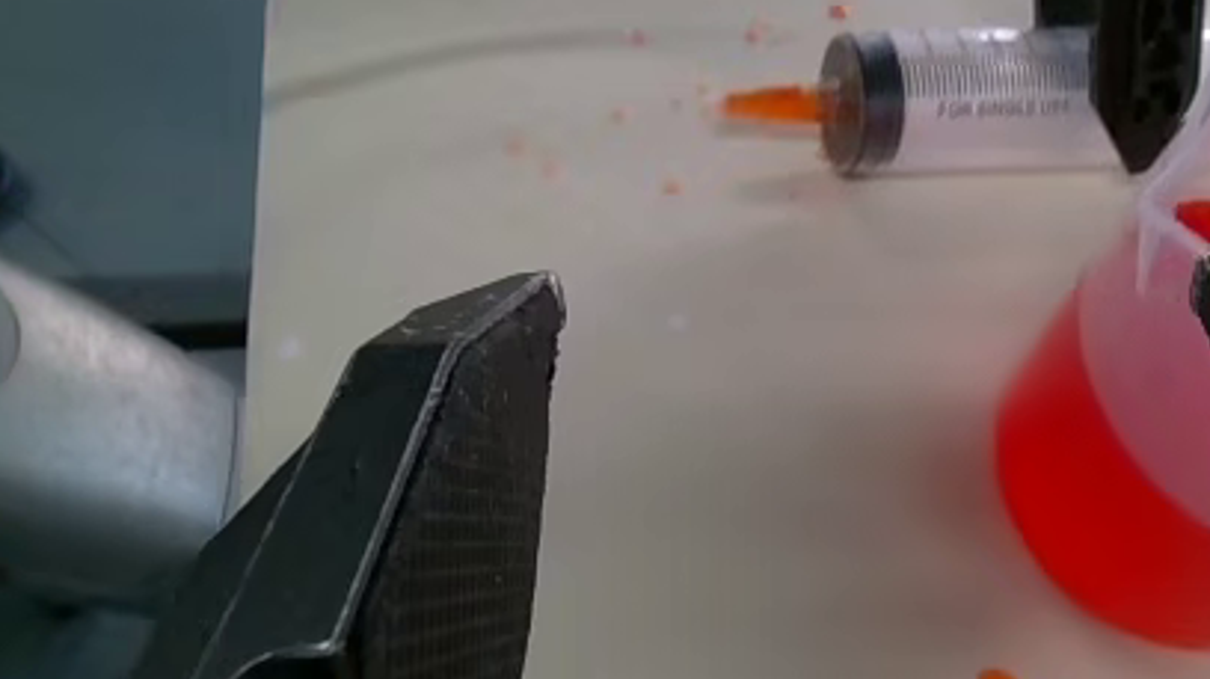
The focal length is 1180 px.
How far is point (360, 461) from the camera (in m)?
0.07
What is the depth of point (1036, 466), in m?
0.25
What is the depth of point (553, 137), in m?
0.30
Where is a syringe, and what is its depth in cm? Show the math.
Location: (920, 99)
Endpoints: (916, 30), (922, 169)
Span in pixels = √((922 − 916)² + (169 − 30)²) = 139 px
True span ≈ 3.5 cm
Depth = focal length × true span ÷ span in pixels = 1180 × 3.5 ÷ 139 = 29.7 cm
